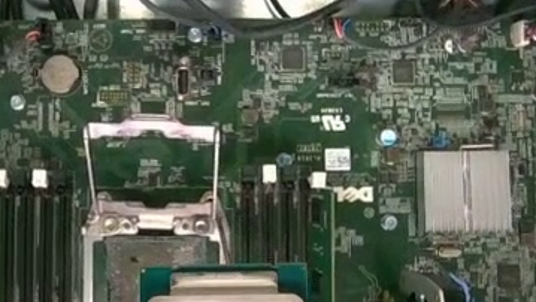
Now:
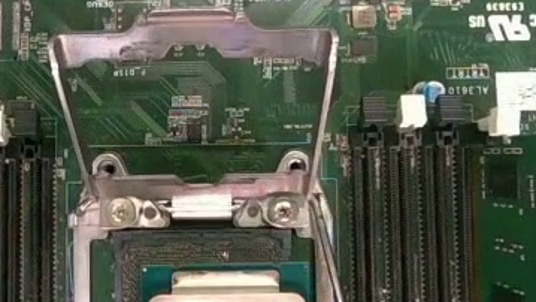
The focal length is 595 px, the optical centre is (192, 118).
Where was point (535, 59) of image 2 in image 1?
[347, 140]
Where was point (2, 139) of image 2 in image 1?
[45, 185]
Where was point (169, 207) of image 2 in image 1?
[137, 222]
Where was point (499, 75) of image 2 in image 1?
[326, 150]
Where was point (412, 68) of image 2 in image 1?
[278, 145]
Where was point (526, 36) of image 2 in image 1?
[342, 127]
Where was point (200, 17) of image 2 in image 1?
[157, 118]
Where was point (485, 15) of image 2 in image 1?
[320, 115]
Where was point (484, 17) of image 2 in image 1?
[319, 116]
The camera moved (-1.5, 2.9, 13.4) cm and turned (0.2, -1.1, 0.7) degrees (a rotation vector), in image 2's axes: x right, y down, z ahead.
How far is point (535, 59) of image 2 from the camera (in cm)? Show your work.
In image 1: (347, 140)
Lens distortion: small
Corrected for the turn = (347, 140) rotated by (-0.2, 1.1, -0.7) degrees = (360, 140)
Shift in x = 360 − 535 = -175 px
Pixels from centre = 360 − 192 = 168 px
Depth = (focal length × move right − pixels from centre × move ahead) / shift = (595 × (-1.5) − 168 × 13.4) / (-175) = (-892.5 − 2251.2) / (-175) = -3143.7 / (-175) = 18.0 cm
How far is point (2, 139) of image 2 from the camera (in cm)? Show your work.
In image 1: (45, 185)
Lens distortion: small
Corrected for the turn = (45, 185) rotated by (-0.2, 1.1, -0.7) degrees = (58, 189)
Shift in x = 58 − 2 = 56 px
Pixels from centre = 58 − 192 = -134 px
Depth = (focal length × move right − pixels from centre × move ahead) / shift = (595 × (-1.5) − (-134) × 13.4) / 56 = (-892.5 − (-1795.6)) / 56 = 903.1 / 56 = 16.1 cm
